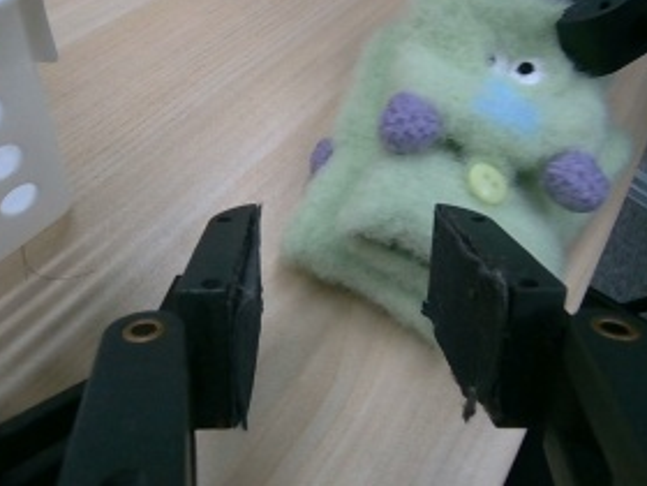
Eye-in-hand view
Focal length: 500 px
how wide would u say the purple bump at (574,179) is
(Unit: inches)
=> Just about 0.6 inches.
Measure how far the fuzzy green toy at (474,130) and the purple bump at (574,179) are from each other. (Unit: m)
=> About 0.029 metres apart.
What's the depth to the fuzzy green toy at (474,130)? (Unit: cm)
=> About 12.1 centimetres.
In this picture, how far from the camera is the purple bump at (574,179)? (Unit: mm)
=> I'd estimate 125 millimetres.
